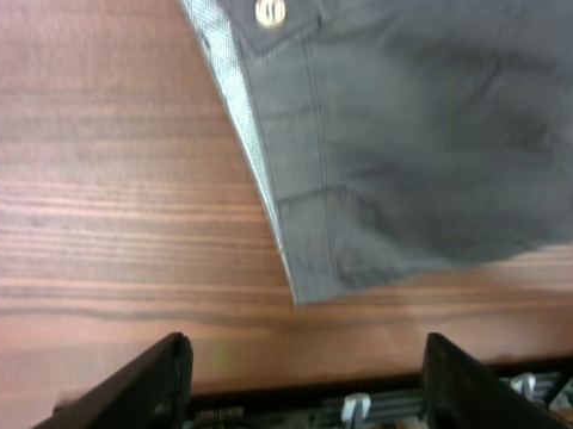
Find the depth of pixel 467,49. [mm]
=> Around 228mm.
Compare pixel 343,385 with pixel 183,191: which one is closer to the camera?
=> Pixel 183,191.
Would pixel 525,84 be more than 400mm from the camera in this shot? Yes or no?
=> No.
Any idea how far pixel 294,265 is from pixel 457,48 in mm?
=> Around 188mm.
How far apart, point to point, are pixel 183,191 and pixel 343,385 in mm?
=> Around 282mm.
please estimate depth for pixel 499,386
[mm]
=> Around 65mm.
